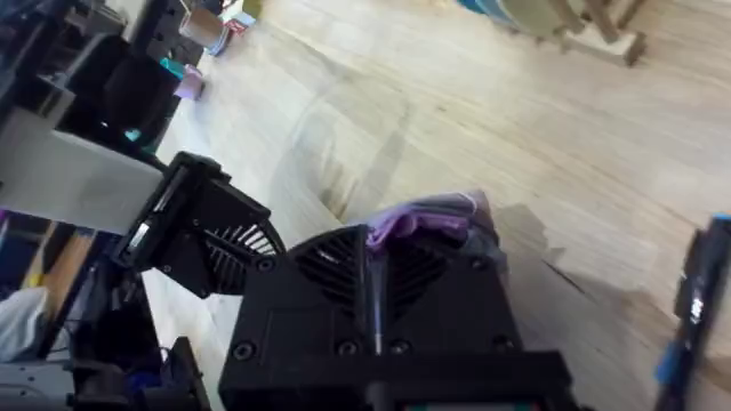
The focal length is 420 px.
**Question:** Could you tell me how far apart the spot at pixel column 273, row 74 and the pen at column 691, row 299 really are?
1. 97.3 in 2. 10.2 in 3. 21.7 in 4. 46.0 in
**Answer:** 3

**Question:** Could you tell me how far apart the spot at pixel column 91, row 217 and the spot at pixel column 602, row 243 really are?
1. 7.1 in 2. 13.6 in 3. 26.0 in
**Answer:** 2

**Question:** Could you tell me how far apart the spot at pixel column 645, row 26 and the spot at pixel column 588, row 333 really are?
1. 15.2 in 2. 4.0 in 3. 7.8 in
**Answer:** 3

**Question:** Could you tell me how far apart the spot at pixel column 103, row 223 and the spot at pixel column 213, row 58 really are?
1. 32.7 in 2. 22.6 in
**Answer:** 2

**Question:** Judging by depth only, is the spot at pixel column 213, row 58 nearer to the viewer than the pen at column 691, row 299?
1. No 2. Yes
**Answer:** 1

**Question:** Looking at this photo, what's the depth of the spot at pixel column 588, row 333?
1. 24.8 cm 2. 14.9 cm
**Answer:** 1

